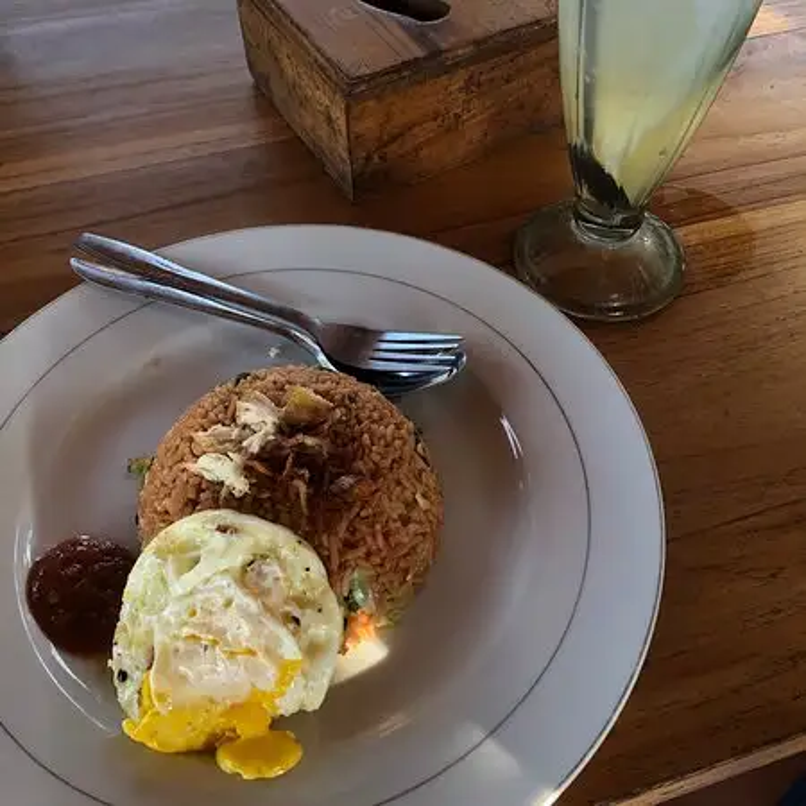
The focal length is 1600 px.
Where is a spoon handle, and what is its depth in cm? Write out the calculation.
Pixel: (192, 301)
Edges: (70, 262), (332, 368)
Span in the image = sqrt((332 - 70)^2 + (368 - 262)^2) = 283 px
True span: about 12.6 cm
Depth = focal length * true span / span in the image = 1600 * 12.6 / 283 = 71.2 cm
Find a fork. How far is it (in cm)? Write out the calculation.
Pixel: (271, 312)
Edges: (77, 251), (454, 373)
Span in the image = sqrt((454 - 77)^2 + (373 - 251)^2) = 396 px
True span: about 17.6 cm
Depth = focal length * true span / span in the image = 1600 * 17.6 / 396 = 71.1 cm
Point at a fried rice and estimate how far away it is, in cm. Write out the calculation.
Pixel: (307, 475)
Edges: (174, 425), (439, 529)
Span in the image = sqrt((439 - 174)^2 + (529 - 425)^2) = 285 px
True span: about 11.6 cm
Depth = focal length * true span / span in the image = 1600 * 11.6 / 285 = 65.1 cm
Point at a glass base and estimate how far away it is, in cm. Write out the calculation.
Pixel: (599, 265)
Edges: (514, 251), (681, 280)
Span in the image = sqrt((681 - 514)^2 + (280 - 251)^2) = 169 px
True span: about 8.1 cm
Depth = focal length * true span / span in the image = 1600 * 8.1 / 169 = 76.7 cm
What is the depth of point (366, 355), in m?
0.708
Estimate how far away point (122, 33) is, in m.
0.904
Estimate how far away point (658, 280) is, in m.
0.755
